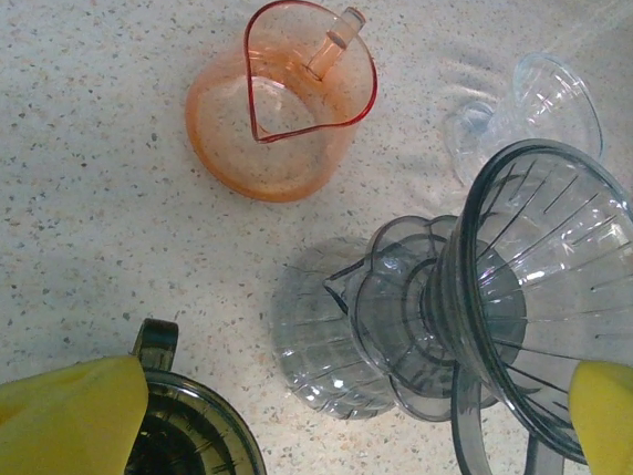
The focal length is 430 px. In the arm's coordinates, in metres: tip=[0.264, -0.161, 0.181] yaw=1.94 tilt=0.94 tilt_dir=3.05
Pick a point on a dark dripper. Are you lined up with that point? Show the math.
Dark dripper: pixel (189, 441)
Where the gripper would land if lowered straight down: (194, 375)
Offset right in the image ≈ -0.010 m
Offset up in the image ≈ -0.024 m
Image right, in the arm's axes = (cos(yaw), sin(yaw)) = (cos(1.94), sin(1.94)) = (-0.361, 0.933)
Image up, in the arm's axes = (-sin(yaw), cos(yaw)) = (-0.933, -0.361)
Move = offset right × image right + offset up × image up = -0.010 × (-0.361, 0.933) + (-0.024) × (-0.933, -0.361) = (0.026, -0.001) m
Target = tip + move = (0.264, -0.161) + (0.026, -0.001) = (0.290, -0.162) m
Distance to move = √(0.026² + (-0.001)²) = 0.026 m
Lined up (within 0.02 m)? 0.026 ≥ 0.02, so no
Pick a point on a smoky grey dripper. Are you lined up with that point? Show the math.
Smoky grey dripper: pixel (560, 291)
Where the gripper would land if lowered straight down: (194, 375)
Offset right in the image ≈ 0.124 m
Offset up in the image ≈ 0.037 m
Image right, in the arm's axes = (cos(yaw), sin(yaw)) = (cos(1.94), sin(1.94)) = (-0.361, 0.933)
Image up, in the arm's axes = (-sin(yaw), cos(yaw)) = (-0.933, -0.361)
Move = offset right × image right + offset up × image up = 0.124 × (-0.361, 0.933) + 0.037 × (-0.933, -0.361) = (-0.079, 0.102) m
Target = tip + move = (0.264, -0.161) + (-0.079, 0.102) = (0.185, -0.059) m
Distance to move = √((-0.079)² + 0.102²) = 0.129 m
Lined up (within 0.02 m)? 0.129 ≥ 0.02, so no
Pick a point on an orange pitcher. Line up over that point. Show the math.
Orange pitcher: pixel (283, 114)
Where the gripper would land if lowered straight down: (194, 375)
Offset right in the image ≈ 0.039 m
Offset up in the image ≈ 0.176 m
Image right, in the arm's axes = (cos(yaw), sin(yaw)) = (cos(1.94), sin(1.94)) = (-0.361, 0.933)
Image up, in the arm's axes = (-sin(yaw), cos(yaw)) = (-0.933, -0.361)
Move = offset right × image right + offset up × image up = 0.039 × (-0.361, 0.933) + 0.176 × (-0.933, -0.361) = (-0.178, -0.027) m
Target = tip + move = (0.264, -0.161) + (-0.178, -0.027) = (0.086, -0.188) m
Distance to move = √((-0.178)² + (-0.027)²) = 0.180 m
Lined up before moving (within 0.02 m)? 0.180 ≥ 0.02, so no
